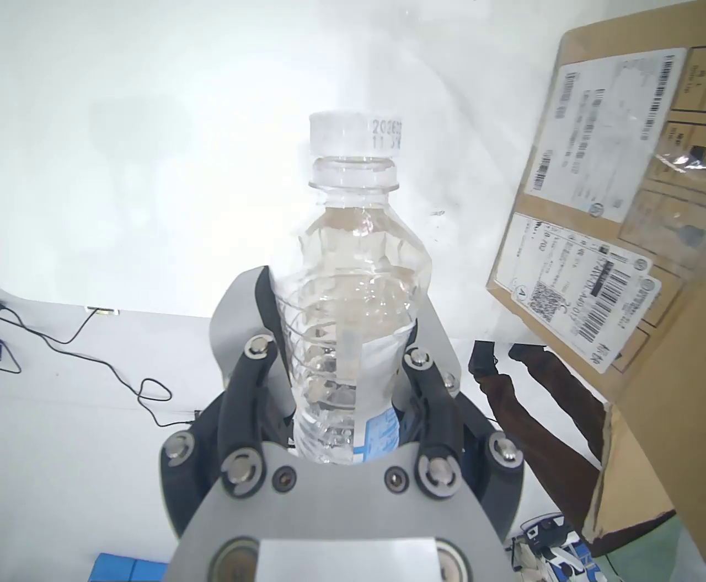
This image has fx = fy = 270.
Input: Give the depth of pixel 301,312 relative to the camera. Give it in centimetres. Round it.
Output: Depth: 10 cm.
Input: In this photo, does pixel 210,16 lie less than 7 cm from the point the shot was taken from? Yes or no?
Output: No
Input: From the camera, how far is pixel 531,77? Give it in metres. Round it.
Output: Roughly 0.20 m from the viewpoint.
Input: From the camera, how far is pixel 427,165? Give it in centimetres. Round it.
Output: About 23 cm.
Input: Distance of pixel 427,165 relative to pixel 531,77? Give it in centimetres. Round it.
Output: 11 cm or so.
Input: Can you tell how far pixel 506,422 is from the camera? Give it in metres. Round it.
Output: It's roughly 1.03 m from the lens.
